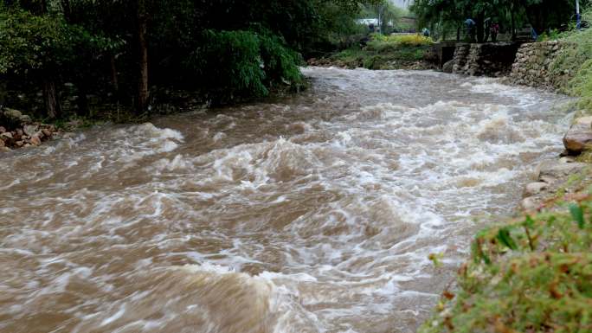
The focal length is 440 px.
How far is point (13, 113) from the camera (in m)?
9.305
